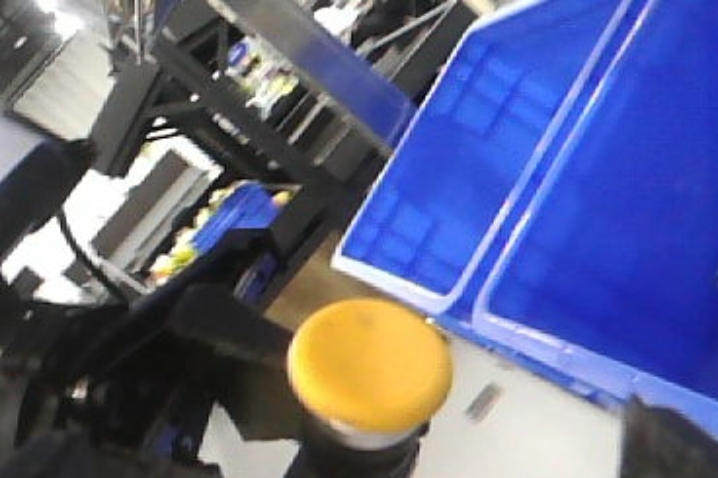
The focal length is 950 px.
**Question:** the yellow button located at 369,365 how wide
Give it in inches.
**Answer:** 1.5

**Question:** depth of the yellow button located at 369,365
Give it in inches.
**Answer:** 8.8

